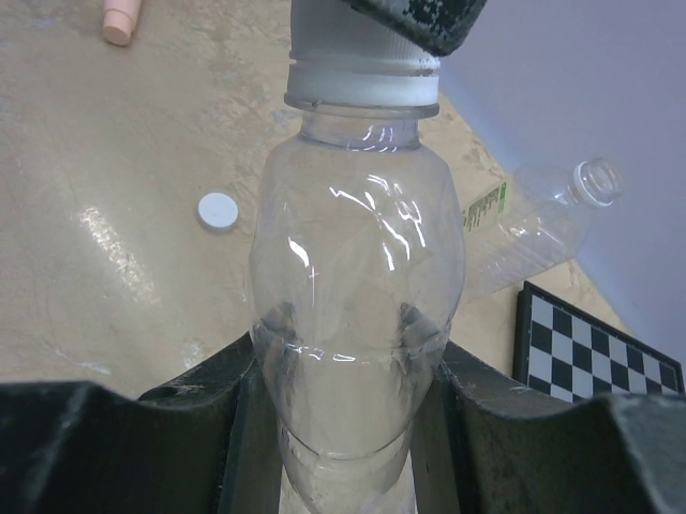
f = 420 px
**If you faced the camera, which of your ears, left or right, would be nearer to the bottle located at (527,225)?
a. right
b. left**
b

**Suppose the white cap located at (354,61) gets packed so it sits right over the bottle located at (527,225). In the photo, does the white cap located at (354,61) move right or left?
a. left
b. right**
b

